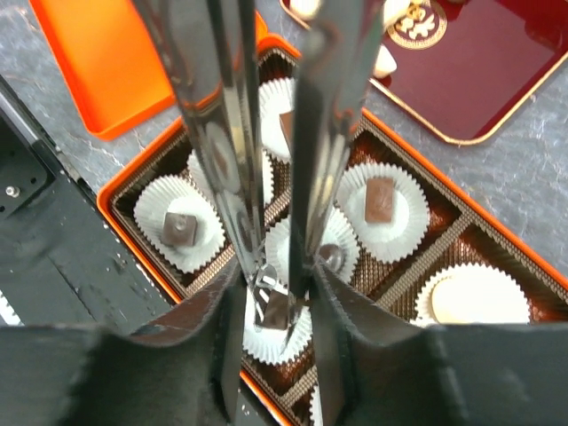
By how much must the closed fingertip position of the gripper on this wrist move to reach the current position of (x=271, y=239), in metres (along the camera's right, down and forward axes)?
(-0.007, -0.001, 0.123)

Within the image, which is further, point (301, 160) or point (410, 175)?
point (410, 175)

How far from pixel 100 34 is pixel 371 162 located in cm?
31.9

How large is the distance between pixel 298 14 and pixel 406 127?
153 mm

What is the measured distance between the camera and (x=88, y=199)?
0.336 meters

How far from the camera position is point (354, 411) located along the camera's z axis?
6.9 cm

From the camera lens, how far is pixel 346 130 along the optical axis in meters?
0.076

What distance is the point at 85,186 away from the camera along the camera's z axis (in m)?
0.341

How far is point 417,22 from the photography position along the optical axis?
1.063ft

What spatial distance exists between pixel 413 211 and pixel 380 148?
0.182 feet

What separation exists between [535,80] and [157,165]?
337mm

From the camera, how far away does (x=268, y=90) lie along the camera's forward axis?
1.001 ft

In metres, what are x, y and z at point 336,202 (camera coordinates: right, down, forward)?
(0.044, -0.009, 0.283)

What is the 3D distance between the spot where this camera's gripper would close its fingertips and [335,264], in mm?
129

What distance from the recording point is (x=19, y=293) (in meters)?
0.322

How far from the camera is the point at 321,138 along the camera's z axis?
0.073m

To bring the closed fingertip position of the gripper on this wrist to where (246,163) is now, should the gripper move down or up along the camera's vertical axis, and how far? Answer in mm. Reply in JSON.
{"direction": "up", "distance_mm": 33}

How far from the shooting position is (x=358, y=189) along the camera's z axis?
11.24 inches

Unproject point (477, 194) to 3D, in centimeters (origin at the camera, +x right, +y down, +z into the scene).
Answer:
(16.7, -1.6, 29.4)

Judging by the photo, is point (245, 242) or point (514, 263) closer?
point (245, 242)

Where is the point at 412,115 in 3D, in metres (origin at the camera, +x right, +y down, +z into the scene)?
(0.116, -0.087, 0.308)

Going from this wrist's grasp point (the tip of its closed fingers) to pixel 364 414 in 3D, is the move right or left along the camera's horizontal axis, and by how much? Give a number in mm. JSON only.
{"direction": "right", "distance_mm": 18}

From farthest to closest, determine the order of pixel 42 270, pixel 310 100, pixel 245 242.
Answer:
pixel 42 270 > pixel 245 242 > pixel 310 100

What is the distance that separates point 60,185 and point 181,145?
14.5cm

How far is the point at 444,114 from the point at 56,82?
0.392 meters

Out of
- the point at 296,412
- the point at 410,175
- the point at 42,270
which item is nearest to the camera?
the point at 296,412

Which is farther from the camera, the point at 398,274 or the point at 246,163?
the point at 398,274
